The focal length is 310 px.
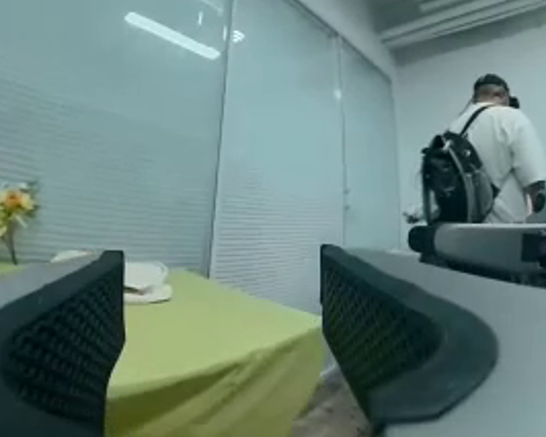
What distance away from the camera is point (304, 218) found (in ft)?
5.80

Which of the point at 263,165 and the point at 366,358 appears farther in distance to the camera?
the point at 263,165

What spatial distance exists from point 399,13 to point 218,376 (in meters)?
3.37

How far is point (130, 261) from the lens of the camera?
1.02 metres

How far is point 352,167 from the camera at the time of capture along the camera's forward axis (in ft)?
7.16

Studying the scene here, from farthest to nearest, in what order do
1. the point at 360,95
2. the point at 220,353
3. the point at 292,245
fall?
1. the point at 360,95
2. the point at 292,245
3. the point at 220,353

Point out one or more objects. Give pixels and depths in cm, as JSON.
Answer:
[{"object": "towel", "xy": [146, 280], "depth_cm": 81.3}]

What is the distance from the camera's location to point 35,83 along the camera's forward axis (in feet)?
2.26

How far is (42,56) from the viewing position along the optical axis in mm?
683

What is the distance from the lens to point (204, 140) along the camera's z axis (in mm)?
1208

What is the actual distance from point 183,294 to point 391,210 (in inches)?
89.48

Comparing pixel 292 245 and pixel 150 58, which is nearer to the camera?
pixel 150 58

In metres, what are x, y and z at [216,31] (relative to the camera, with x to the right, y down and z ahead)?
(-0.239, -0.822, 1.192)

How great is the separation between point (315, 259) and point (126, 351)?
4.857 ft

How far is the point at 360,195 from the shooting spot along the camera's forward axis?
226.9cm

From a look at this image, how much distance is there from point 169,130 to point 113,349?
1101 millimetres

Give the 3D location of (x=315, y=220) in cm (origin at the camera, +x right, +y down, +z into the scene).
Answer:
(23.7, 1.5, 183.9)

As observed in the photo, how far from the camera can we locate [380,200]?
255.7 centimetres
